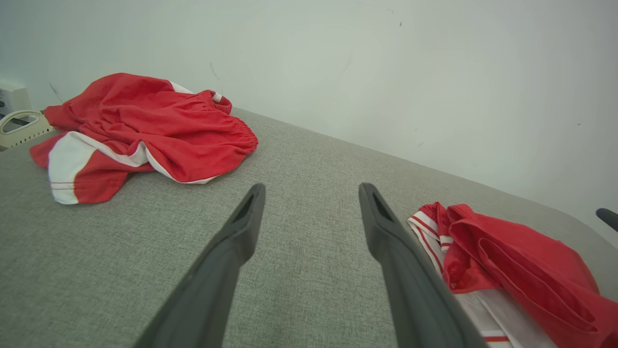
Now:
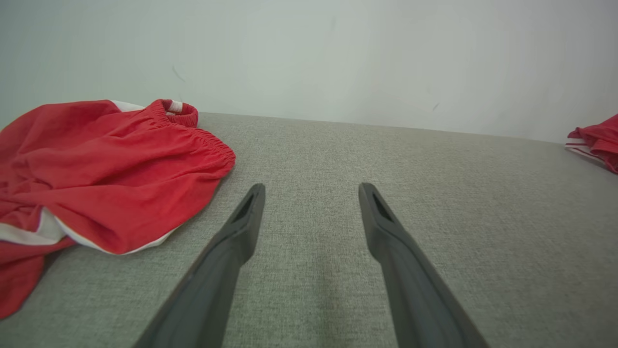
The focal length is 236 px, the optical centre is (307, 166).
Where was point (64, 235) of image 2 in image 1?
[145, 163]
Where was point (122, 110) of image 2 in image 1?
[176, 90]
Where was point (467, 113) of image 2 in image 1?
[445, 156]
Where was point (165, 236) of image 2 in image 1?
[209, 179]
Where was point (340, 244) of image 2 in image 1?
[319, 211]
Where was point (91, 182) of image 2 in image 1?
[165, 135]
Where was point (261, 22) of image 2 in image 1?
[292, 46]
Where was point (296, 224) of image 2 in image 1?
[292, 194]
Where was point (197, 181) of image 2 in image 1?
[233, 151]
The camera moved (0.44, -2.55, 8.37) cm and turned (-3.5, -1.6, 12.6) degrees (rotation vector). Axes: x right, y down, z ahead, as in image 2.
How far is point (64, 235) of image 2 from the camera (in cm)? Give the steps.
Match in image 1: (145, 163)
Lens distortion: too large to triangulate
Depth ≈ 13.5 cm
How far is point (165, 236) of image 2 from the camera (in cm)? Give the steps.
Match in image 1: (209, 179)
Lens distortion: small
With the camera's turn undone = (209, 179) rotated by (3.5, 1.6, -12.6) degrees = (221, 185)
Disparity in x = 221 - 165 = 56 px
Pixels from centre = 221 - 307 = -86 px
Depth = (focal length × move right - pixels from centre × move ahead) / disparity = (236 × 0.44 - (-86) × 8.37) / 56 = (103.84 - (-719.82)) / 56 = 823.66 / 56 = 14.7 cm
